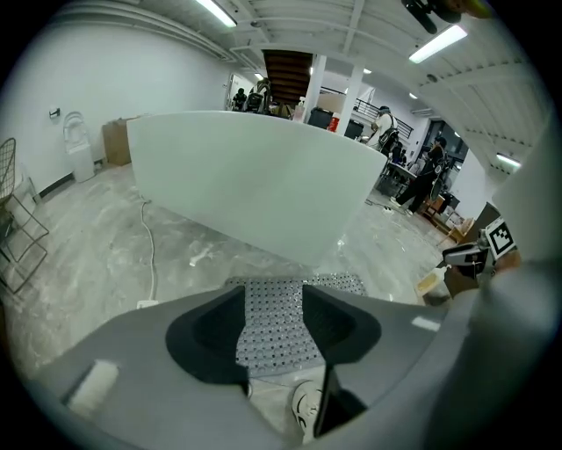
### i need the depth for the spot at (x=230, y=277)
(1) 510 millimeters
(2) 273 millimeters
(1) 510 millimeters

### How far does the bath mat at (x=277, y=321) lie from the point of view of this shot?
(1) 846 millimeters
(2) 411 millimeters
(2) 411 millimeters

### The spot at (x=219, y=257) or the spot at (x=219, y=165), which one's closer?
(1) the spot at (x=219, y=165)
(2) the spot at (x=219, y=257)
(1) the spot at (x=219, y=165)

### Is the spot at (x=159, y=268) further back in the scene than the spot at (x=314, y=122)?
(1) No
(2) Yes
(1) No

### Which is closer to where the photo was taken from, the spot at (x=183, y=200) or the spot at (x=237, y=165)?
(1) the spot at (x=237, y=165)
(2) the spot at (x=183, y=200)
(1) the spot at (x=237, y=165)

